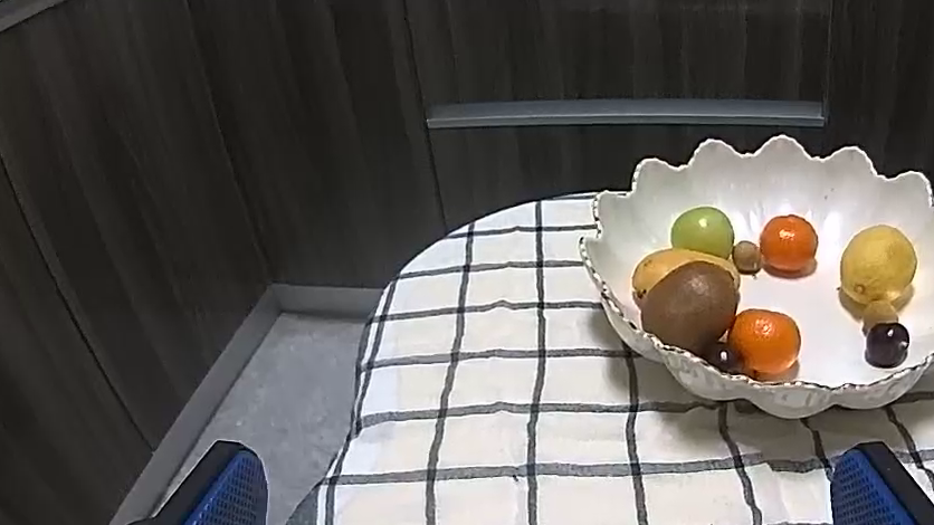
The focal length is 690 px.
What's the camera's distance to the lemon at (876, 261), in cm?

about 43.6 cm

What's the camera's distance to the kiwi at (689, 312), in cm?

about 40.6 cm

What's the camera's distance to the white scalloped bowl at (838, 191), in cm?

about 54.0 cm

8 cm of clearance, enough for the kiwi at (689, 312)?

yes

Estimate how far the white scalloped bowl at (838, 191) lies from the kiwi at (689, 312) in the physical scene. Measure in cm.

about 22.4 cm

